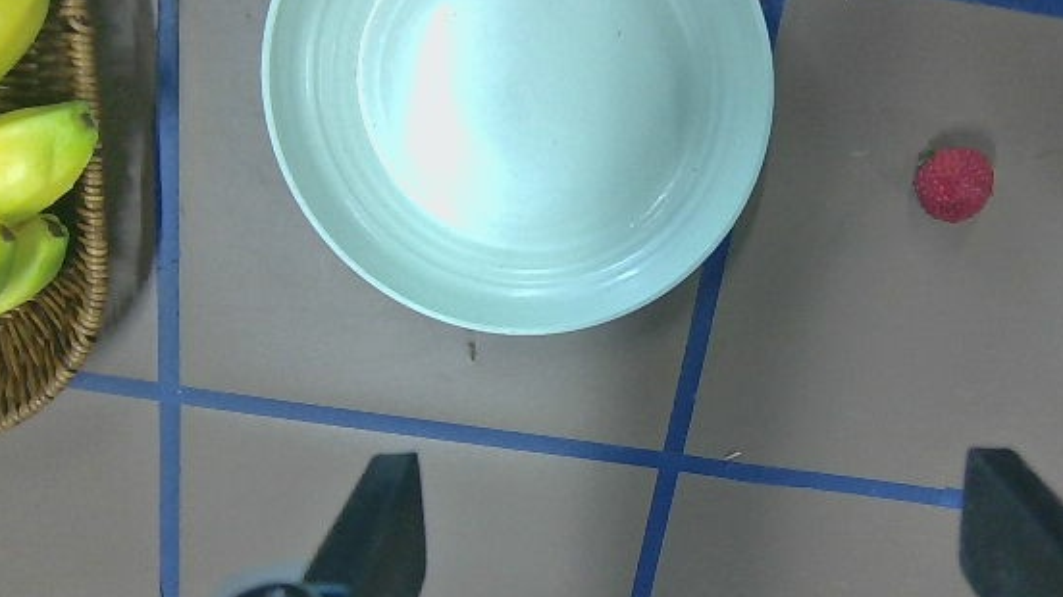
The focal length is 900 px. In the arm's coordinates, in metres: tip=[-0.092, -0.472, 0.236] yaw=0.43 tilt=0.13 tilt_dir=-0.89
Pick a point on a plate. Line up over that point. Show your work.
Plate: pixel (518, 76)
Going straight down, the gripper lands at: (646, 165)
Error right in the image ≈ -0.052 m
Error up in the image ≈ 0.038 m
Image right, in the arm's axes = (cos(yaw), sin(yaw)) = (cos(0.43), sin(0.43)) = (0.909, 0.417)
Image up, in the arm's axes = (-sin(yaw), cos(yaw)) = (-0.417, 0.909)
Move = error right · image right + error up · image up = -0.052 · (0.909, 0.417) + 0.038 · (-0.417, 0.909) = (-0.063, 0.013) m
New position = tip + move = (-0.092, -0.472) + (-0.063, 0.013) = (-0.155, -0.459) m
Length of the move = √((-0.063)² + 0.013²) = 0.064 m
Lined up before moving (within 0.02 m)? 0.064 ≥ 0.02, so no
